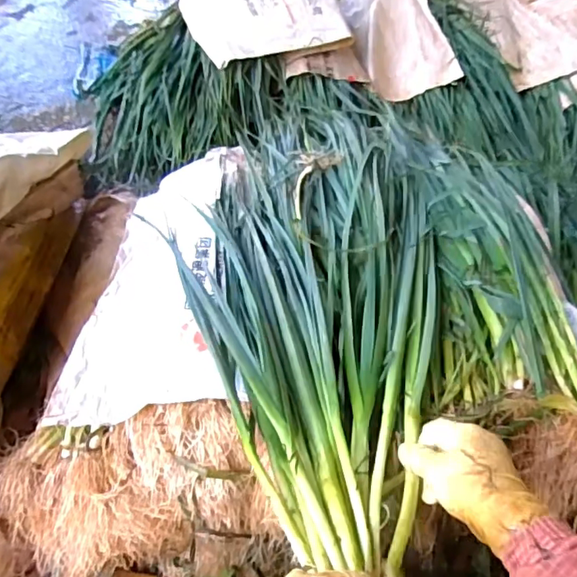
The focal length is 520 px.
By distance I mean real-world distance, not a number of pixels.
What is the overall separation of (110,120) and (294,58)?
0.477 meters

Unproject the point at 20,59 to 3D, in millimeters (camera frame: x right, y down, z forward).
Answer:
(-809, -689, 1624)

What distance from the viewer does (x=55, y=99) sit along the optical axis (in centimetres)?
149.5

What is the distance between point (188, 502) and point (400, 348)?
292 millimetres

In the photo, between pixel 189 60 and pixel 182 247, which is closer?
pixel 182 247

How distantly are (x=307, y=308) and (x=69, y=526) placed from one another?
1.273 ft

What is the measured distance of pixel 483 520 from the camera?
35.4 cm

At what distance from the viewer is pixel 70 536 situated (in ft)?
2.015

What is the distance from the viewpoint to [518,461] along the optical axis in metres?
0.536

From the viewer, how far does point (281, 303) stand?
2.047ft

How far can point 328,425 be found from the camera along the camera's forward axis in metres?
0.480

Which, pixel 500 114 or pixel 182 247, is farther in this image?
pixel 500 114

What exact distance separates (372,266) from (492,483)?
331 mm

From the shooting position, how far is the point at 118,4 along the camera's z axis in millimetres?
1924

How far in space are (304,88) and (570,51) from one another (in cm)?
68.8

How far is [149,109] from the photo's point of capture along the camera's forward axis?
1.230m

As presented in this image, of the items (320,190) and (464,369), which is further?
(320,190)

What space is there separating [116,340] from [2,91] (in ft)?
3.907

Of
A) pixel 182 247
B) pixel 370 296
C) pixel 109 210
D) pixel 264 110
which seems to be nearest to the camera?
pixel 370 296

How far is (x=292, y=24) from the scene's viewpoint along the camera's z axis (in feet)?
3.772

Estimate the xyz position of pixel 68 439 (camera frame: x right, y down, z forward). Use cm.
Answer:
(-28.1, 19.4, 65.9)

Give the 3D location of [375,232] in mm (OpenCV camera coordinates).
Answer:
(115, -73, 693)

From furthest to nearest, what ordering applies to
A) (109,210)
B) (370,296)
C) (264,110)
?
(264,110) → (109,210) → (370,296)
